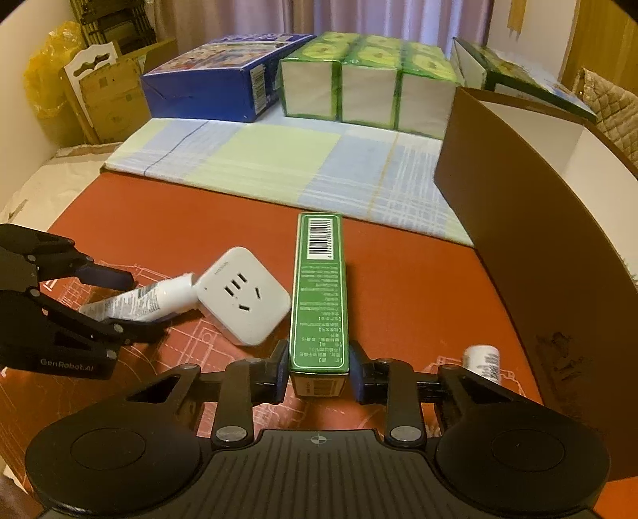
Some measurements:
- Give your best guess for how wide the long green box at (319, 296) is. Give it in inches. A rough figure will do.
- I'd put it at 1 in.
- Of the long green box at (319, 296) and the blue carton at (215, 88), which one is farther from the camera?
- My answer is the blue carton.
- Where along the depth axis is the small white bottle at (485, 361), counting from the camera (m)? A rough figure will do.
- Close to 0.17 m.
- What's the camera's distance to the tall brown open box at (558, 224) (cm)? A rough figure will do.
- The camera is 14 cm from the tall brown open box at (558, 224).
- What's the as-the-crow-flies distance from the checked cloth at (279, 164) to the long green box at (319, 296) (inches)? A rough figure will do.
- approx 9 in
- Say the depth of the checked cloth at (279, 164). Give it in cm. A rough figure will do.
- Approximately 33 cm.
